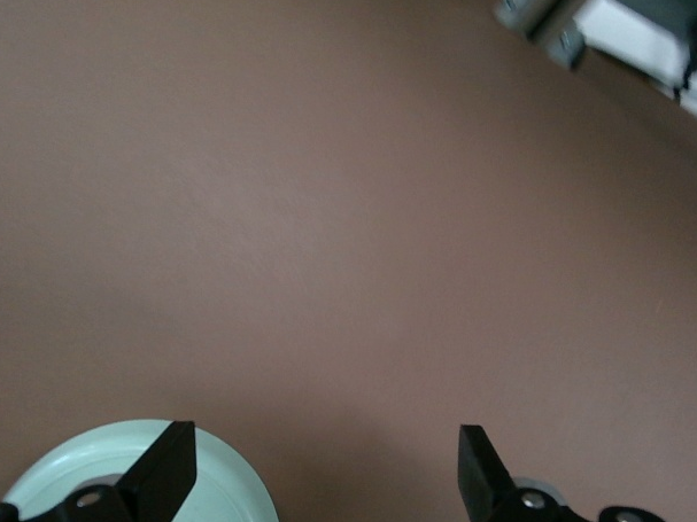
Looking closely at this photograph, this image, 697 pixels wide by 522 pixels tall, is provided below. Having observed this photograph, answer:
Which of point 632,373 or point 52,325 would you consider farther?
point 632,373

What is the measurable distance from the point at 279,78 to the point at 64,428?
27.6 centimetres

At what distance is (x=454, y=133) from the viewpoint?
13.21 inches

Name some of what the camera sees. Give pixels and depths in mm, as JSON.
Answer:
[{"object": "green plate", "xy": [232, 501], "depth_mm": 276}]

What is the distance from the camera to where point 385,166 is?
326mm

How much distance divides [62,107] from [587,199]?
387mm

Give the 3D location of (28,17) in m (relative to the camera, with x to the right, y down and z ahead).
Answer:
(-0.218, -0.166, 0.306)

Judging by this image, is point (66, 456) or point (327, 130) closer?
point (66, 456)

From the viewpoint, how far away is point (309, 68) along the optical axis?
32.7 centimetres

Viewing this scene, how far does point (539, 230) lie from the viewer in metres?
0.336

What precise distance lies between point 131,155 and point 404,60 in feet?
0.687

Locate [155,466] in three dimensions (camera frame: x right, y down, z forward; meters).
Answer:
(-0.053, 0.056, 0.121)

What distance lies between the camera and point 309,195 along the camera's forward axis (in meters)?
0.318

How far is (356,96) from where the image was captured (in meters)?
0.329

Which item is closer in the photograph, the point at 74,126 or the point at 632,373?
the point at 74,126

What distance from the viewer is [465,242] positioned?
32.8 centimetres

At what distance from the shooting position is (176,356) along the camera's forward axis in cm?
29.6

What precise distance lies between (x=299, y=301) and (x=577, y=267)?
213 millimetres
